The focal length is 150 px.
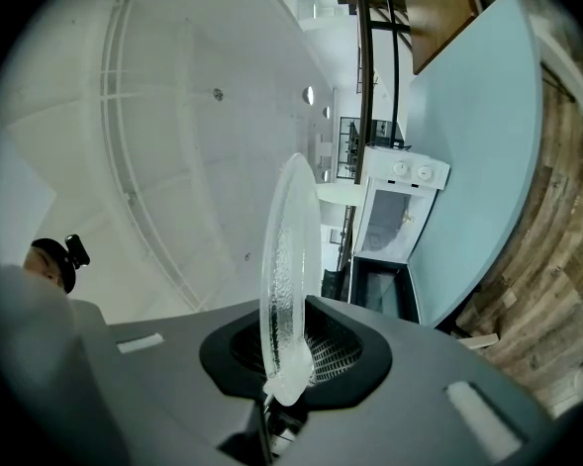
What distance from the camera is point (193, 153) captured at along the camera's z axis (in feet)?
7.139

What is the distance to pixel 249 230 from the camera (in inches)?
155.80

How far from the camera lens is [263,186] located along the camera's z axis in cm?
416.5

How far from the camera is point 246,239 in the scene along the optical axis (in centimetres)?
391.4

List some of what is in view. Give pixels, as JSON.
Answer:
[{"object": "plate", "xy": [288, 253]}]

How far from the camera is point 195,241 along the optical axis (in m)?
2.597

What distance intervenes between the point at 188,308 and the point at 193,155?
276.9 centimetres

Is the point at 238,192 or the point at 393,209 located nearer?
the point at 393,209

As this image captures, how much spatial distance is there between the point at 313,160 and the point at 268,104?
3.003 metres

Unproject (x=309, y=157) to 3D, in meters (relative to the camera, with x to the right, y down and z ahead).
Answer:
(0.683, -3.000, 5.524)

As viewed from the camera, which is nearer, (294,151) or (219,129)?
(219,129)

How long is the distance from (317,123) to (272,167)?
295.6 cm

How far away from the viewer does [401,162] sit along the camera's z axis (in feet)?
1.053

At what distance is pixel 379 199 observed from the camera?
0.673m

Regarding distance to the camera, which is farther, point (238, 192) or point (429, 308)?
point (238, 192)

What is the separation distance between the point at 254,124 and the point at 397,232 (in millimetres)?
3941

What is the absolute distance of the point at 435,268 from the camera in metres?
0.349

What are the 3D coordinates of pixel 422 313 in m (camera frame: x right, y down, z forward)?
(0.421, 0.271, 0.357)
